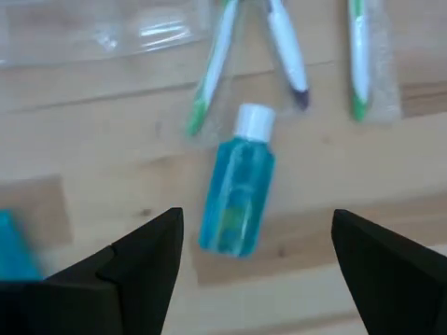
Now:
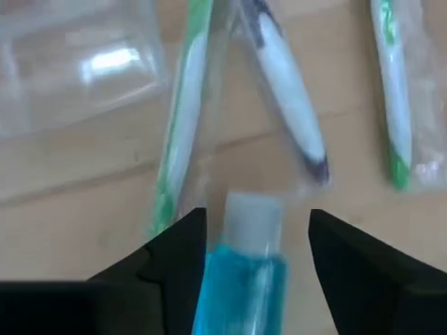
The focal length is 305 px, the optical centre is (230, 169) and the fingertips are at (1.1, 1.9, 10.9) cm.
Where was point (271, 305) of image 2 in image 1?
[261, 178]
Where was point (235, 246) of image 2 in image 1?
[240, 134]
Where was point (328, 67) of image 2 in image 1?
[315, 30]
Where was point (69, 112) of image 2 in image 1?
[150, 42]
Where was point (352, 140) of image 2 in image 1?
[327, 82]
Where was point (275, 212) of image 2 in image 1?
[270, 116]
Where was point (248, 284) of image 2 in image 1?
[248, 159]
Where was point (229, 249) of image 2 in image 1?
[237, 136]
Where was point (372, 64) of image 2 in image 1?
[345, 30]
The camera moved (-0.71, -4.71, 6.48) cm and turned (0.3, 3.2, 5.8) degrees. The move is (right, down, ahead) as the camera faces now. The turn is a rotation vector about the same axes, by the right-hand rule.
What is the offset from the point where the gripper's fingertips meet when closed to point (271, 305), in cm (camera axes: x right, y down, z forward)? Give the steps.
Same point in image 1: (261, 178)
Lens distortion: small
Without the rotation = (261, 178) rotated by (-0.3, -3.2, -5.8) degrees = (245, 177)
Disparity in y = 177 - 305 = -128 px
Pixels from centre = 177 - 169 = 8 px
Depth = (focal length * move down - pixels from centre * move ahead) / disparity = (305 * (-4.71) - 8 * 6.48) / (-128) = (-1436.55 - 51.84) / (-128) = -1488.39 / (-128) = 11.6 cm
Right of the camera = (x - centre x) * depth / focal length = (271 - 230) * 11.6 / 305 = 1.6 cm
Down from the camera = (y - centre y) * depth / focal length = (305 - 169) * 11.6 / 305 = 5.2 cm
From the fingertips = (right, down, depth) - fingertips = (1.6, 5.2, 11.6) - (1.1, 1.9, 10.9) = (0.5, 3.3, 0.7) cm
Would closing now pinch that exact spot? no
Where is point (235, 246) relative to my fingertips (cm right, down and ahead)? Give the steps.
Same point in image 1: (240, 134)
Lens distortion: small
Without the rotation = (240, 134) rotated by (-0.3, -3.2, -5.8) degrees = (219, 136)
Disparity in y = 136 - 246 = -110 px
Pixels from centre = 136 - 169 = -33 px
Depth = (focal length * move down - pixels from centre * move ahead) / disparity = (305 * (-4.71) - (-33) * 6.48) / (-110) = (-1436.55 - (-213.84)) / (-110) = -1222.71 / (-110) = 11.1 cm
Right of the camera = (x - centre x) * depth / focal length = (235 - 230) * 11.1 / 305 = 0.2 cm
Down from the camera = (y - centre y) * depth / focal length = (246 - 169) * 11.1 / 305 = 2.8 cm
From the fingertips = (right, down, depth) - fingertips = (0.2, 2.8, 11.1) - (1.1, 1.9, 10.9) = (-0.9, 0.9, 0.2) cm
Would closing now pinch that exact spot? maybe
